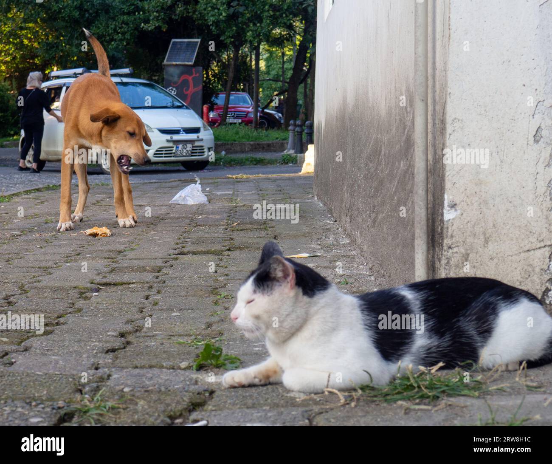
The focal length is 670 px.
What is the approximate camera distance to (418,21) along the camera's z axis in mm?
3242

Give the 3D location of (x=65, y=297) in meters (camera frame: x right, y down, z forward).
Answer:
(-1.29, 0.40, 4.12)

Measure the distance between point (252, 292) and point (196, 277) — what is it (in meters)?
2.19

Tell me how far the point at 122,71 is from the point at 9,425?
12.6 metres

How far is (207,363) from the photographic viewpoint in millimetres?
2803

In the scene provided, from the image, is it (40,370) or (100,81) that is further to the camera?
(100,81)

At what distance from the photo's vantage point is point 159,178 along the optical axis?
42.7ft

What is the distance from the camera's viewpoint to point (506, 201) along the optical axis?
3062 millimetres

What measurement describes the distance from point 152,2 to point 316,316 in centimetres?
2002

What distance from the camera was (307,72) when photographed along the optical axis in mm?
25703

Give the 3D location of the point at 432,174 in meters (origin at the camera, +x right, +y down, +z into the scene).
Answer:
(0.75, -0.28, 3.23)

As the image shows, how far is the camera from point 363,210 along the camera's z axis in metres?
5.18

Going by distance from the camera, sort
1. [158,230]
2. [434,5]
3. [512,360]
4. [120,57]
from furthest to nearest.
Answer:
1. [120,57]
2. [158,230]
3. [434,5]
4. [512,360]

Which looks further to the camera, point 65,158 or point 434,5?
point 65,158

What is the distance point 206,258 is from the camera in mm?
5352

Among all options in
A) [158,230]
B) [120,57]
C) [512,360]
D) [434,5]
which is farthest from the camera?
[120,57]

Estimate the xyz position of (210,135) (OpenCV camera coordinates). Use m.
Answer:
(-1.40, -2.05, 14.29)

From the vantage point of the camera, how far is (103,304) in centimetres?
393

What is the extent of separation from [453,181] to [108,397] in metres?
1.76

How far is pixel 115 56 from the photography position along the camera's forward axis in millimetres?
21562

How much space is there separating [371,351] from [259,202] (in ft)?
20.5

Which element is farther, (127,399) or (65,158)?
(65,158)

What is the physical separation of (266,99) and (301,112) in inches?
918
